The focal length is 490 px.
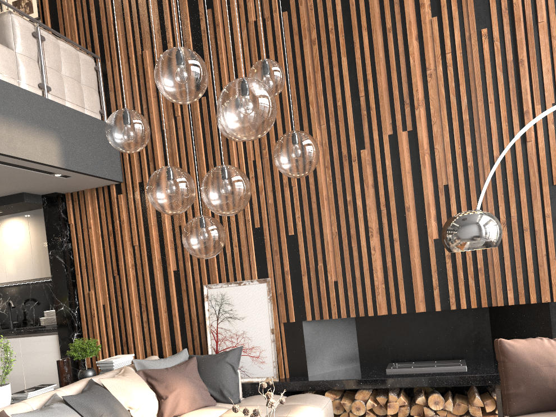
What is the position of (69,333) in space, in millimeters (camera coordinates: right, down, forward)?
(-2313, 1381, 5318)

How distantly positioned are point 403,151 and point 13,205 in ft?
13.6

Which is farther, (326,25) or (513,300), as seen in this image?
(326,25)

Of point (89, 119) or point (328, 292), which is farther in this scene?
point (89, 119)

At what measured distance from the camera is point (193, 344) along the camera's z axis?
4.99 m

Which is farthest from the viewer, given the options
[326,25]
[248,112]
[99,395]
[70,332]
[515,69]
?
[70,332]

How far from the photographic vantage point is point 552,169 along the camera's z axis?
412cm

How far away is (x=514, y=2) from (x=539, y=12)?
0.21m

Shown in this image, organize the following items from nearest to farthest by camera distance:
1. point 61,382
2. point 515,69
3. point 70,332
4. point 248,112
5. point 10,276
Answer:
point 248,112, point 61,382, point 515,69, point 70,332, point 10,276

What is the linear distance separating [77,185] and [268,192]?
2080mm

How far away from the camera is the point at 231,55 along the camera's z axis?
16.8 feet

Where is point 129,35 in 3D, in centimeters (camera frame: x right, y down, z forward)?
(-155, -178, 549)

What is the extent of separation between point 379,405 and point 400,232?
5.16 feet

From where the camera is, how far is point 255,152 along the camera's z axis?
4946mm

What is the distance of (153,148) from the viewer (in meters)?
5.29

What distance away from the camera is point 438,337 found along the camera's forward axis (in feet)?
15.3

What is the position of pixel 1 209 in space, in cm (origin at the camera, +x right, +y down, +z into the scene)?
(-312, 2, 562)

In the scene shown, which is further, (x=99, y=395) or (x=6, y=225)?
(x=6, y=225)

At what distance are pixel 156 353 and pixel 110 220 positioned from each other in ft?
5.02

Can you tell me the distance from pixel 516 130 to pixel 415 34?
1212 millimetres

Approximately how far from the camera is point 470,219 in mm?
2655

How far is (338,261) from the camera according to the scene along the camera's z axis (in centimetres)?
458

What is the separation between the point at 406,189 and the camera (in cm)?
444
